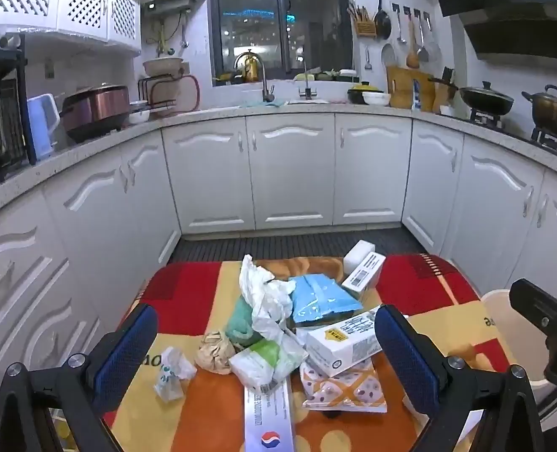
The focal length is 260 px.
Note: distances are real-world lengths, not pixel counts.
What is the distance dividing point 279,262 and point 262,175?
0.975 meters

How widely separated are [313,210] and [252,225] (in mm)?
364

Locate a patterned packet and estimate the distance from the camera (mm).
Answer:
(343, 388), 208 mm

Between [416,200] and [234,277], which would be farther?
[416,200]

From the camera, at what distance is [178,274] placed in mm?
440

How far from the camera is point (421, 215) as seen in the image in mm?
1299

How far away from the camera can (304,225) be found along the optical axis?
1.526m

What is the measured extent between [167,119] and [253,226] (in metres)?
0.774

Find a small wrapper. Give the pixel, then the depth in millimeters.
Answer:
[170, 372], 223 millimeters

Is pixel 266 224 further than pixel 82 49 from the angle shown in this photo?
Yes

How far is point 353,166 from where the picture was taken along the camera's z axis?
1.371 meters

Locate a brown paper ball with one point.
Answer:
(216, 350)

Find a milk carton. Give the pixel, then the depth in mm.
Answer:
(343,342), 236 mm

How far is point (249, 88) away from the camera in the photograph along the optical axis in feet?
5.321

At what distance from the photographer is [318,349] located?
24.4 centimetres

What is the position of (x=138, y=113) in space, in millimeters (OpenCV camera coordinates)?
(-816, -679, 1277)

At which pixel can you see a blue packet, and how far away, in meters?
(318, 302), 0.307 meters

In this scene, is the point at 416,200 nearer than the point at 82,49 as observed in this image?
No

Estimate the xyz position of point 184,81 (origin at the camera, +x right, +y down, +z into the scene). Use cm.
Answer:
(-65.1, -103.9, 155.9)

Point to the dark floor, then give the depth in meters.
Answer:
(270,247), 1.446 meters

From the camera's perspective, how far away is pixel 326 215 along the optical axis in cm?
151.0

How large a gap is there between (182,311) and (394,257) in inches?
14.95

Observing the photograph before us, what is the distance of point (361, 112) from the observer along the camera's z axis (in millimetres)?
1222
